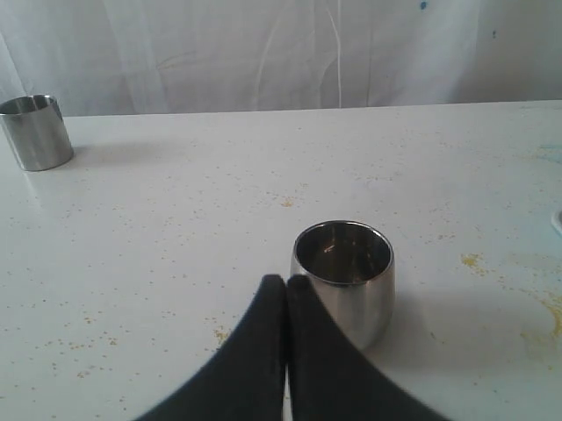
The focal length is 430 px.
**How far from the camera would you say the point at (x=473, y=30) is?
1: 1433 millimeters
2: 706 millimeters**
2

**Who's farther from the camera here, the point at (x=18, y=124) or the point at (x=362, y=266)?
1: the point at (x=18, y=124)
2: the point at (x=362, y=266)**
1

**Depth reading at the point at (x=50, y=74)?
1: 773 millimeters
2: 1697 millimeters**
1

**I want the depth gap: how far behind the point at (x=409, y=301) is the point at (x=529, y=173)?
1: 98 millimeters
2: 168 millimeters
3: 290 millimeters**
2

